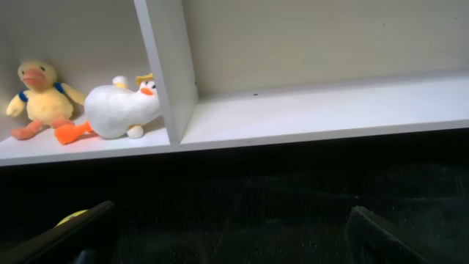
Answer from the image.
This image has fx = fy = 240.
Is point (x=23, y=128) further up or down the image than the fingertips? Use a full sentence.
Point (x=23, y=128) is further up in the image.
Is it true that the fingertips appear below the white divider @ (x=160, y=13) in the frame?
Yes.
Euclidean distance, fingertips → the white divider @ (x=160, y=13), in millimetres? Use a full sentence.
The gap between the jaw tips and the white divider @ (x=160, y=13) is about 263mm.
